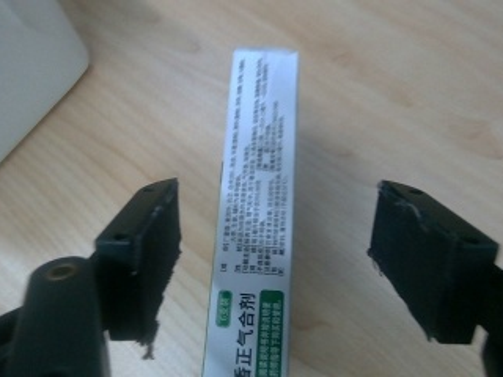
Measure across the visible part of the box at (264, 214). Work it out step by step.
True span ≈ 2.6 cm
Opposite edges: (219, 211), (291, 216)
Span in pixels = √((291 - 219)² + (216 - 211)²) = 72 px
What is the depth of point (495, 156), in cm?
22.7
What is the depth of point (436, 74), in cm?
24.4
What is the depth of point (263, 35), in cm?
25.5
